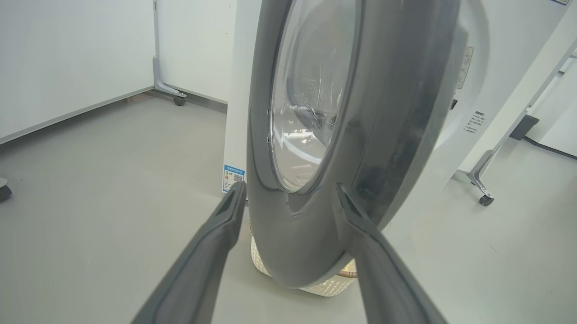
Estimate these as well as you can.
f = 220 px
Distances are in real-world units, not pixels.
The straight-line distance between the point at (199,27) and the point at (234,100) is 780 mm.
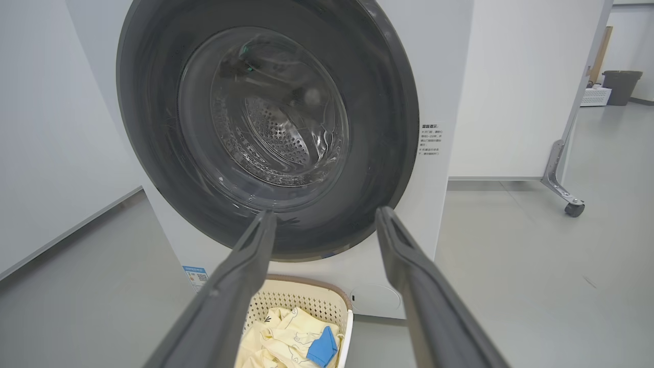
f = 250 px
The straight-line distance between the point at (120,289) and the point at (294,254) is 655 mm.
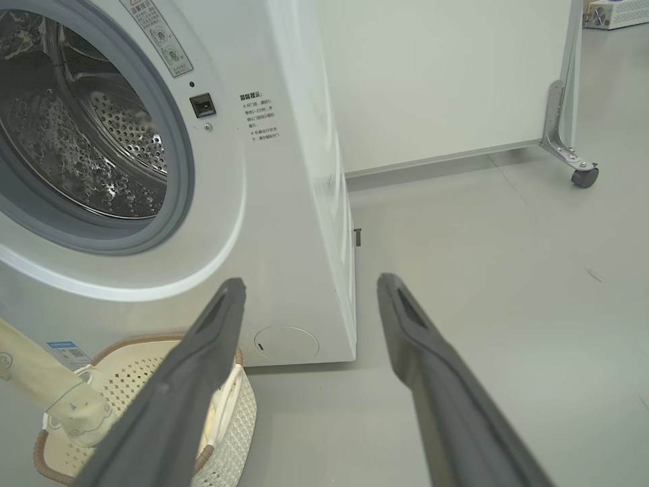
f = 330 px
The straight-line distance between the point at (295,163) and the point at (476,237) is 605 mm.
